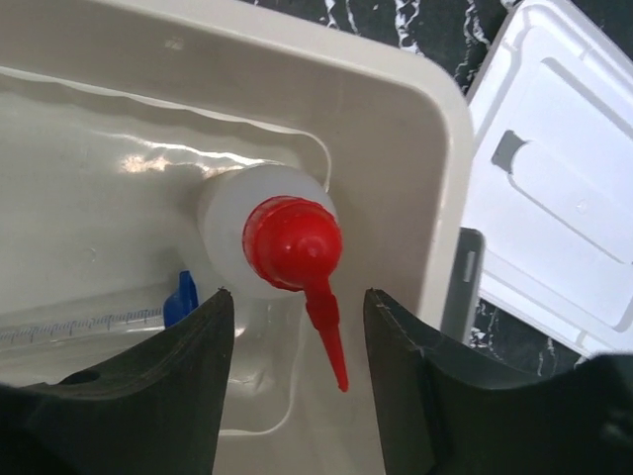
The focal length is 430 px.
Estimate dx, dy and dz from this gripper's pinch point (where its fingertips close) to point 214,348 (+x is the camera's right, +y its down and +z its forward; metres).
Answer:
(-0.015, 0.010, -0.039)

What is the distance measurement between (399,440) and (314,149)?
0.628 feet

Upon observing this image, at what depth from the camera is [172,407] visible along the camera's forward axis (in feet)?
0.247

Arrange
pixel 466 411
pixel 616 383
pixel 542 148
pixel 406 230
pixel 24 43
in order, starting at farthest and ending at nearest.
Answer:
pixel 542 148, pixel 24 43, pixel 406 230, pixel 466 411, pixel 616 383

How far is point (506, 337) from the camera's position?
0.360 meters

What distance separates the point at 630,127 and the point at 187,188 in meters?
0.365

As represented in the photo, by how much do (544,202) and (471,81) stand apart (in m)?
0.115

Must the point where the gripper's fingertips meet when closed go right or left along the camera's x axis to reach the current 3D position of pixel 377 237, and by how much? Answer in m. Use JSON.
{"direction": "right", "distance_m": 0.039}

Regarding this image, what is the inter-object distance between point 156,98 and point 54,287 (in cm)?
12.6

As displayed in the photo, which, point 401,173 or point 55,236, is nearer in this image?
point 401,173

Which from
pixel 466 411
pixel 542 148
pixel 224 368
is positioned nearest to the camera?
pixel 466 411

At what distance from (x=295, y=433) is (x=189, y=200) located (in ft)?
0.509

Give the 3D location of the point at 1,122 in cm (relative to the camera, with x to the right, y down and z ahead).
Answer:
(-17.2, -6.3, 22.7)

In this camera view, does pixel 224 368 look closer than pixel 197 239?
Yes

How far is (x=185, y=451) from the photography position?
0.274ft

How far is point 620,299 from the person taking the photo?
1.282 feet

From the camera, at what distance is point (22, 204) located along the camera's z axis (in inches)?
9.32

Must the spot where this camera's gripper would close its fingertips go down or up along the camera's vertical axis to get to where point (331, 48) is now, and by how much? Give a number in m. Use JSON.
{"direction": "up", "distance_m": 0.082}

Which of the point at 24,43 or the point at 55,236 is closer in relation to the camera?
the point at 24,43

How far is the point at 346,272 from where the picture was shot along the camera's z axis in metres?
0.218

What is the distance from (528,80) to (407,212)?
22.4 centimetres

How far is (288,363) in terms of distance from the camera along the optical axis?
0.288m

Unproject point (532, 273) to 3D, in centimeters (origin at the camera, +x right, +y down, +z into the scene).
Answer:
(17.7, 3.0, 35.5)

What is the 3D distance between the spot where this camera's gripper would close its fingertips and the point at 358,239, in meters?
0.072

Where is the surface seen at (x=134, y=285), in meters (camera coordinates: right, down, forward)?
(-0.113, 0.030, 0.261)

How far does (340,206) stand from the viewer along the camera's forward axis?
0.232 m

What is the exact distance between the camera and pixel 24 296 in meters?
0.243
